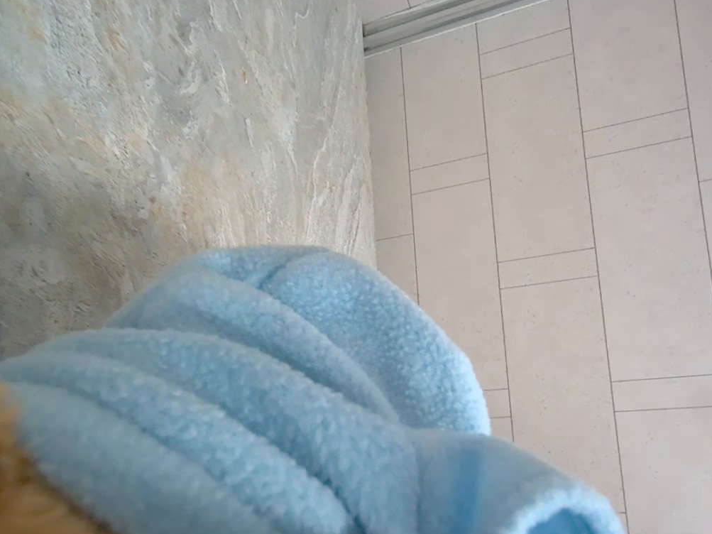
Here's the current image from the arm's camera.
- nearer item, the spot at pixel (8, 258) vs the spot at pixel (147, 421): spot at pixel (147, 421)
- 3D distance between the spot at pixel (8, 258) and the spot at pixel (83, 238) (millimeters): 39
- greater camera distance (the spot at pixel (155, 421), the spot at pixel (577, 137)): spot at pixel (577, 137)
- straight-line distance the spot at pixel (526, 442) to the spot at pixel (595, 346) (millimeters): 156
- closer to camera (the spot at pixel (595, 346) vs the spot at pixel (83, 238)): spot at pixel (83, 238)
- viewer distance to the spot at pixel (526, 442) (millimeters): 643
